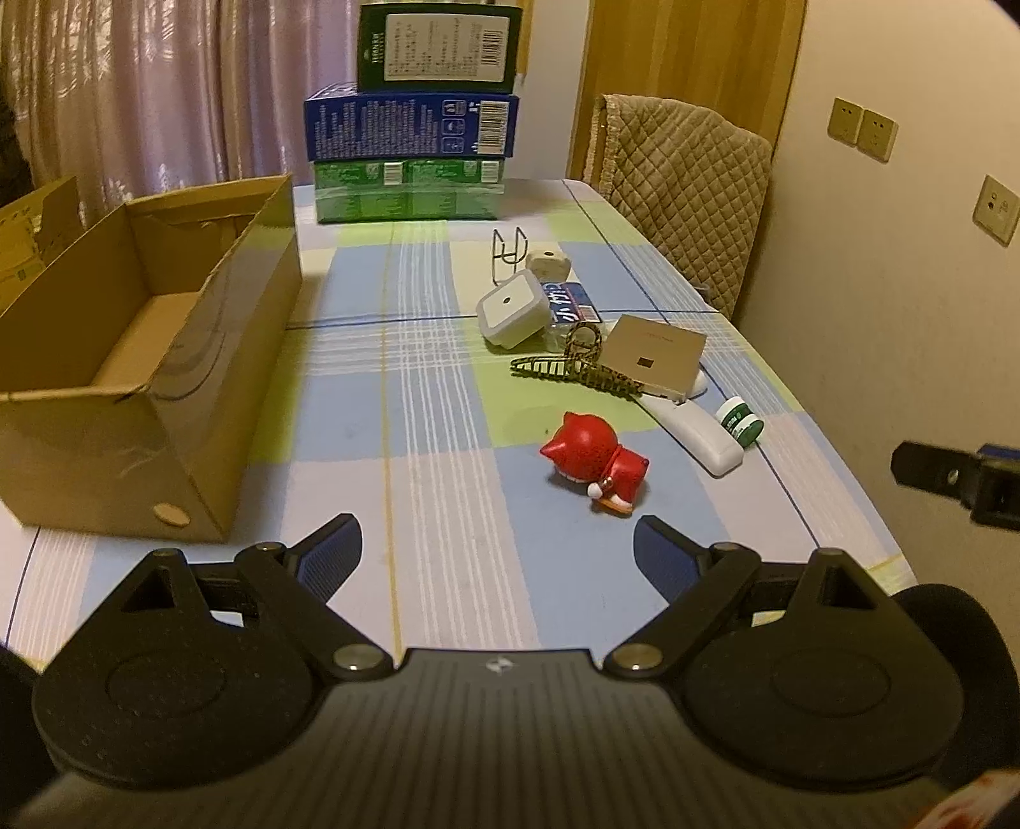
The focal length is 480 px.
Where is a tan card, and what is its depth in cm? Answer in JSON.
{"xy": [655, 351], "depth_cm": 40.3}
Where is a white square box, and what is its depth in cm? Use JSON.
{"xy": [512, 311], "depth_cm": 40.8}
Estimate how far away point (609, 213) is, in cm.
72.5
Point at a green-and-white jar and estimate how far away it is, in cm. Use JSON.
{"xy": [738, 419], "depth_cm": 34.7}
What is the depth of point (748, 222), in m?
0.878
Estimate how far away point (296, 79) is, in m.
1.183
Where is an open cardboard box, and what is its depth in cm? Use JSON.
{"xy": [141, 358], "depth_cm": 37.5}
